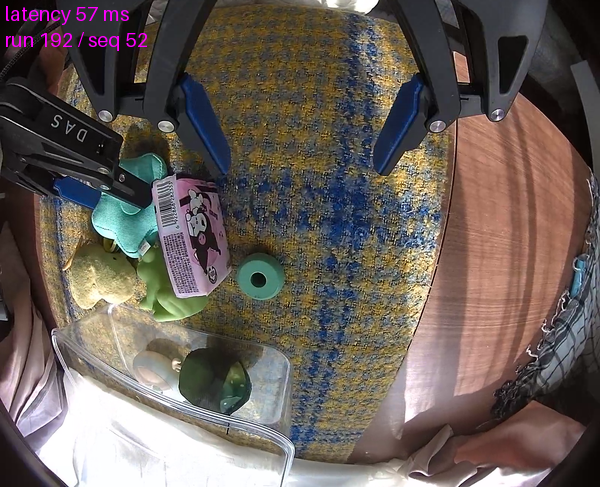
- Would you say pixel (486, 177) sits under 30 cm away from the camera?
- Yes
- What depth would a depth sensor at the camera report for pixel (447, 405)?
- From where the picture was taken, pixel (447, 405) is about 19.3 cm away.
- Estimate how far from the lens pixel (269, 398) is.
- The camera is separated from pixel (269, 398) by 19.0 cm.
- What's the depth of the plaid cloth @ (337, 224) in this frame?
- The distance between the lens and the plaid cloth @ (337, 224) is 16.5 cm.
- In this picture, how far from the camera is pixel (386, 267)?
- The distance between the lens and pixel (386, 267) is 16.7 cm.
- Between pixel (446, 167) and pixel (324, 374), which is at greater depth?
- Between pixel (324, 374) and pixel (446, 167), the one that lies farther from the camera is pixel (324, 374).
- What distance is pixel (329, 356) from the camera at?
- Seen from the camera, pixel (329, 356) lies at a depth of 17.8 cm.
